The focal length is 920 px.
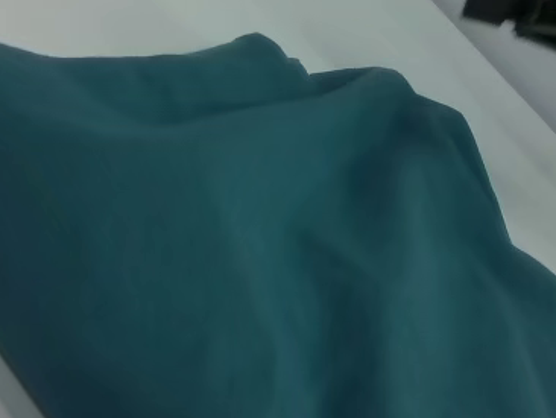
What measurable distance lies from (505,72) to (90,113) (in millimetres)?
550

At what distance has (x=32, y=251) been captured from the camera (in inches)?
8.77

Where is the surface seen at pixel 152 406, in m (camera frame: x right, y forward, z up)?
(-0.029, 0.213, -0.046)

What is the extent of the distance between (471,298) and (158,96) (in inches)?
5.30

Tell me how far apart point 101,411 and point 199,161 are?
3.43 inches

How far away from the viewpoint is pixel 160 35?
409 mm

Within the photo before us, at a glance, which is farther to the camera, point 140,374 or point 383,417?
point 383,417

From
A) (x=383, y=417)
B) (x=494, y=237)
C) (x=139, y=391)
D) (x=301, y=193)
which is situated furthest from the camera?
(x=494, y=237)

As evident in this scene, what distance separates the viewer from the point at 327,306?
28.1 centimetres

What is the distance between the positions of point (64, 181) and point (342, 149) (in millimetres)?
138

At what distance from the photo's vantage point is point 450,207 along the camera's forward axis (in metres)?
0.373

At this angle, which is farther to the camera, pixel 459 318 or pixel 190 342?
pixel 459 318

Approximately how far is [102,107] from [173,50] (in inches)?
4.90

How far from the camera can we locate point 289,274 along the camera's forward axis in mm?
279

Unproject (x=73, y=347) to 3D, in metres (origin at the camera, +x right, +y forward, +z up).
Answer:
(-0.048, 0.216, -0.033)

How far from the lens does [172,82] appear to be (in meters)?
0.334

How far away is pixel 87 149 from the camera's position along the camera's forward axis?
0.244 m

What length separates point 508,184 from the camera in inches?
22.70

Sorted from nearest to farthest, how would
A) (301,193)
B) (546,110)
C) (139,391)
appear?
(139,391)
(301,193)
(546,110)

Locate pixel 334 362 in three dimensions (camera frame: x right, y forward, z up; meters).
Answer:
(0.016, 0.265, -0.044)

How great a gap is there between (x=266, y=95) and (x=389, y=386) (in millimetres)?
153

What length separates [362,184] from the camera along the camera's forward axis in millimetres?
340
